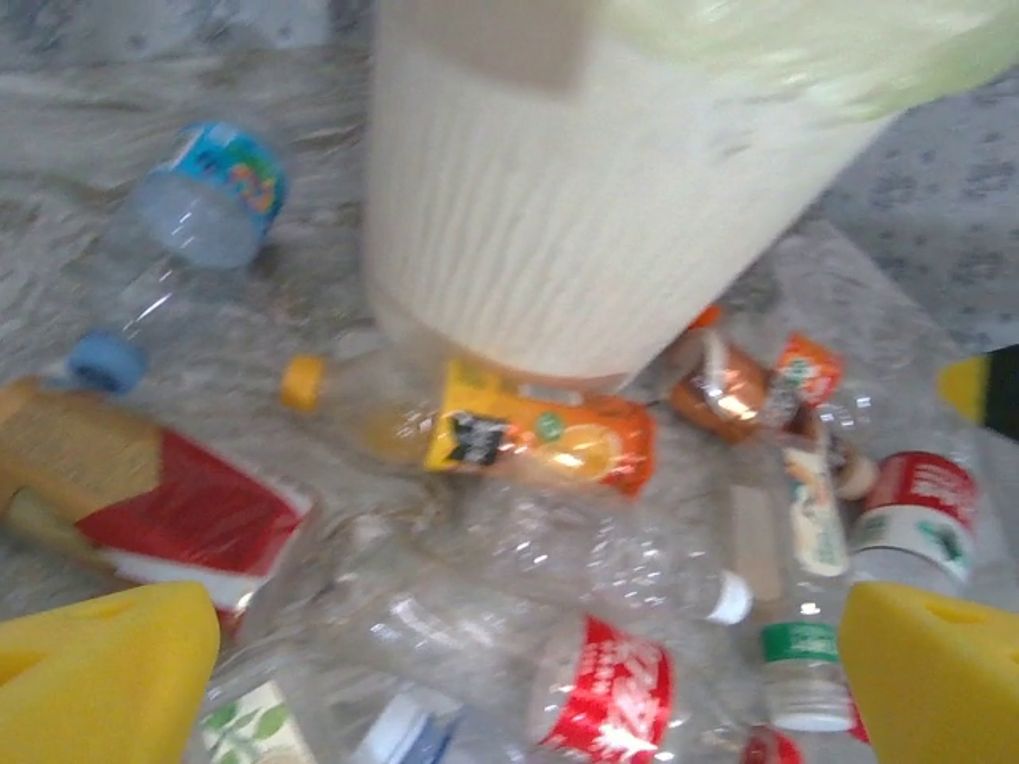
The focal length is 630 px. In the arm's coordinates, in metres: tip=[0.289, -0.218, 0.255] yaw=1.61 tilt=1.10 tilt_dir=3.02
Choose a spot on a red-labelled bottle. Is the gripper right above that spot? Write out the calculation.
Red-labelled bottle: at (613, 693)
Where the gripper would land: (377, 753)
Gap right in the picture ≈ 0.095 m
Gap up in the picture ≈ 0.024 m
Picture right, in the arm's axes = (cos(yaw), sin(yaw)) = (cos(1.61), sin(1.61)) = (-0.039, 0.999)
Picture up, in the arm's axes = (-sin(yaw), cos(yaw)) = (-0.999, -0.039)
Move = gap right × picture right + gap up × picture up = 0.095 × (-0.039, 0.999) + 0.024 × (-0.999, -0.039) = (-0.028, 0.094) m
New position = tip + move = (0.289, -0.218) + (-0.028, 0.094) = (0.261, -0.124) m
Distance to move = √((-0.028)² + 0.094²) = 0.098 m
Lined up (within 0.02 m)? 0.098 ≥ 0.02, so no
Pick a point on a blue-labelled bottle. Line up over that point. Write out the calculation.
Blue-labelled bottle: at (207, 199)
Where the gripper would land: (377, 753)
Gap right in the picture ≈ -0.135 m
Gap up in the picture ≈ 0.264 m
Picture right, in the arm's axes = (cos(yaw), sin(yaw)) = (cos(1.61), sin(1.61)) = (-0.039, 0.999)
Picture up, in the arm's axes = (-sin(yaw), cos(yaw)) = (-0.999, -0.039)
Move = gap right × picture right + gap up × picture up = -0.135 × (-0.039, 0.999) + 0.264 × (-0.999, -0.039) = (-0.258, -0.145) m
New position = tip + move = (0.289, -0.218) + (-0.258, -0.145) = (0.031, -0.363) m
Distance to move = √((-0.258)² + (-0.145)²) = 0.296 m
Lined up already (within 0.02 m)? 0.296 ≥ 0.02, so no
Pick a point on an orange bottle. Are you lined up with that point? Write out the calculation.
Orange bottle: at (534, 443)
Where the gripper would land: (377, 753)
Gap right in the picture ≈ 0.061 m
Gap up in the picture ≈ 0.145 m
Picture right, in the arm's axes = (cos(yaw), sin(yaw)) = (cos(1.61), sin(1.61)) = (-0.039, 0.999)
Picture up, in the arm's axes = (-sin(yaw), cos(yaw)) = (-0.999, -0.039)
Move = gap right × picture right + gap up × picture up = 0.061 × (-0.039, 0.999) + 0.145 × (-0.999, -0.039) = (-0.147, 0.055) m
New position = tip + move = (0.289, -0.218) + (-0.147, 0.055) = (0.142, -0.163) m
Distance to move = √((-0.147)² + 0.055²) = 0.157 m
Lined up (within 0.02 m)? 0.157 ≥ 0.02, so no
